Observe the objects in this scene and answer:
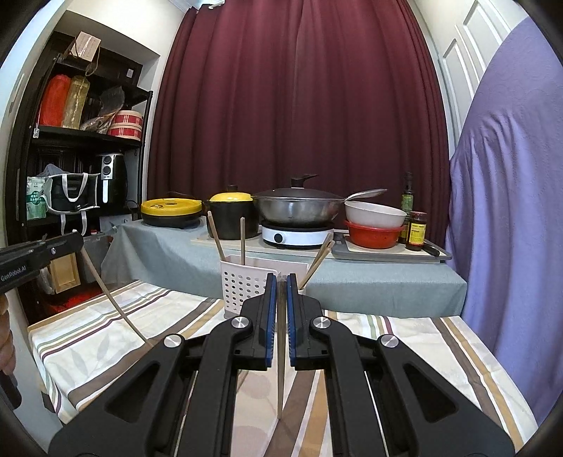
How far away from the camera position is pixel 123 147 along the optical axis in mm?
988

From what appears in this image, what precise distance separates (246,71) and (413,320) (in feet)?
4.652

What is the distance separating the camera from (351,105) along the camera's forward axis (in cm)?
94.4

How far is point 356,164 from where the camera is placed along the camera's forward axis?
1.006 m

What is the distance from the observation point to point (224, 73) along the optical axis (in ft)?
3.511

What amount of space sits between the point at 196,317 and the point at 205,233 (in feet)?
1.555

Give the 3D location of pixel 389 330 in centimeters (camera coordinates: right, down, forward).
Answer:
(24.7, 23.8, 41.2)

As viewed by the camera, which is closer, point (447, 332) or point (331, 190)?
point (447, 332)

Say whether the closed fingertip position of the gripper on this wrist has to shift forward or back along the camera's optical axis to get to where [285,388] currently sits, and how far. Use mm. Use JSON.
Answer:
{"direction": "forward", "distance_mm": 138}

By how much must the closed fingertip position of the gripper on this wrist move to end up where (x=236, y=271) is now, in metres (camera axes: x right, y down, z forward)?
(-0.094, 0.057, 0.312)

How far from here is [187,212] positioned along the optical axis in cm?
85.8

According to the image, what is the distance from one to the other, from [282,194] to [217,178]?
684 millimetres

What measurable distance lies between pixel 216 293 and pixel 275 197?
35.3 centimetres

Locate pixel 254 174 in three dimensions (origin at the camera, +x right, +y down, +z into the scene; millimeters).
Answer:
(-145, -288, 1156)

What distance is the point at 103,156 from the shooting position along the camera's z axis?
0.823 meters

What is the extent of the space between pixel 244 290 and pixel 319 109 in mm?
938

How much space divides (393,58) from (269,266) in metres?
1.245

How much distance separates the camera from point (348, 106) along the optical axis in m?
0.949

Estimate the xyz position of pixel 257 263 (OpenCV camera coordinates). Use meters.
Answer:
(-0.056, 0.083, 0.488)

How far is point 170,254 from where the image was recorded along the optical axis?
27.58 inches

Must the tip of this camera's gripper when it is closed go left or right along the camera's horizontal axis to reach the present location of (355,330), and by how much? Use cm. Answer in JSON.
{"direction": "right", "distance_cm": 16.3}

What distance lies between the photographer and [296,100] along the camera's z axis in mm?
988

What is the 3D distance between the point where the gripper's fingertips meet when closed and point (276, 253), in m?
0.543

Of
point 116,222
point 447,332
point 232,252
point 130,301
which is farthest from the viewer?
point 116,222

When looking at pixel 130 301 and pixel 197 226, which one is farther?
pixel 197 226

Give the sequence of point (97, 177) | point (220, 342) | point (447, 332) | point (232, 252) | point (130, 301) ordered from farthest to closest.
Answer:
point (97, 177), point (232, 252), point (130, 301), point (447, 332), point (220, 342)

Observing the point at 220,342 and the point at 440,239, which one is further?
the point at 440,239
